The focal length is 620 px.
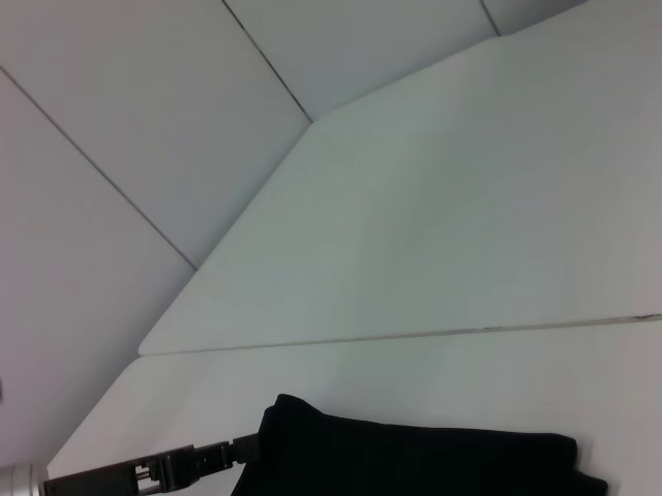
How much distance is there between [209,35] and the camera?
43.07 inches

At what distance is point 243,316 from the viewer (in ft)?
2.563

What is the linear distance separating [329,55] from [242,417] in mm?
729

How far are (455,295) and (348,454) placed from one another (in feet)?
0.551

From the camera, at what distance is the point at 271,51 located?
115.7 cm

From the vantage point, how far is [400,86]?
42.60 inches

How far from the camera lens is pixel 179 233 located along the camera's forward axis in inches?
40.94

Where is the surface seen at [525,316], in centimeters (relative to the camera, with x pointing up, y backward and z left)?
(-5.1, -47.6, -14.3)

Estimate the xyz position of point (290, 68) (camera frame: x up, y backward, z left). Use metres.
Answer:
(0.339, -1.173, 0.087)

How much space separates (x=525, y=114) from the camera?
0.728m

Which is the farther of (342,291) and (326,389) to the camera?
(342,291)

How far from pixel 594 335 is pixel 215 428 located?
1.229 ft

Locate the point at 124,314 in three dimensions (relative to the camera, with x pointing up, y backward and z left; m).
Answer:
(-0.100, -0.972, 0.327)

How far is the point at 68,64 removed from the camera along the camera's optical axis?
0.925m

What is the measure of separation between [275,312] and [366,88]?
570mm

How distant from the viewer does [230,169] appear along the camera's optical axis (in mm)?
1113

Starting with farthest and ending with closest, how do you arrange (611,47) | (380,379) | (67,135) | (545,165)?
(67,135), (611,47), (545,165), (380,379)

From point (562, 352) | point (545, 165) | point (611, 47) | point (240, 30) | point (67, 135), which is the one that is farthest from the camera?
point (240, 30)

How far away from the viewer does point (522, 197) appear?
600 mm

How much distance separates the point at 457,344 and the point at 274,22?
803 millimetres

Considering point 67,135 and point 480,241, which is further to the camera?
point 67,135

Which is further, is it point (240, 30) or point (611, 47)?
point (240, 30)

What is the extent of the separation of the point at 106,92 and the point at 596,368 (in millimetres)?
825
